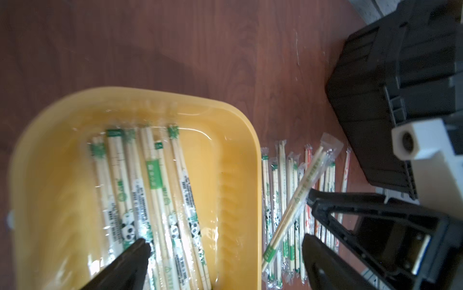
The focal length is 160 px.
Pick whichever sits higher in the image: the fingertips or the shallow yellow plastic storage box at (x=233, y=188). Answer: the shallow yellow plastic storage box at (x=233, y=188)
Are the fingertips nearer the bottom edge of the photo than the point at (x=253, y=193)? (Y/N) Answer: Y
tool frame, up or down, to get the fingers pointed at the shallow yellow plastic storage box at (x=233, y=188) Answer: down
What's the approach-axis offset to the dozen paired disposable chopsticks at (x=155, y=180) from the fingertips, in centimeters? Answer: 7.1
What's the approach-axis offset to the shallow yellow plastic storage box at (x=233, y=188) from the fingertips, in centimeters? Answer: 8.9
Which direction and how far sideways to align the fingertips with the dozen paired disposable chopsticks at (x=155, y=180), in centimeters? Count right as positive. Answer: -7.5
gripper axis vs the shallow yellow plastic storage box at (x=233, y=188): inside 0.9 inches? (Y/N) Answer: N
